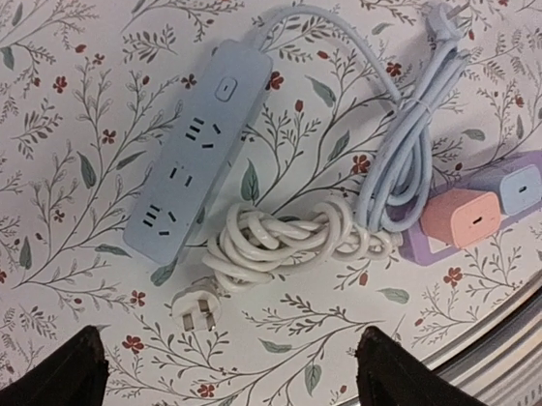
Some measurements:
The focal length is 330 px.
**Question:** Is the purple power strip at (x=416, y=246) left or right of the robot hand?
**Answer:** right

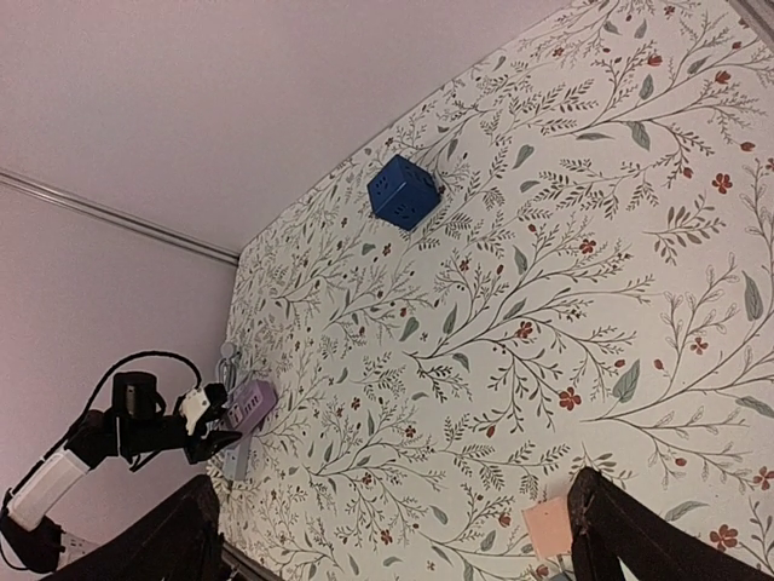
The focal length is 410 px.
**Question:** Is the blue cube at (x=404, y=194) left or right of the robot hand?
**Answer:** right

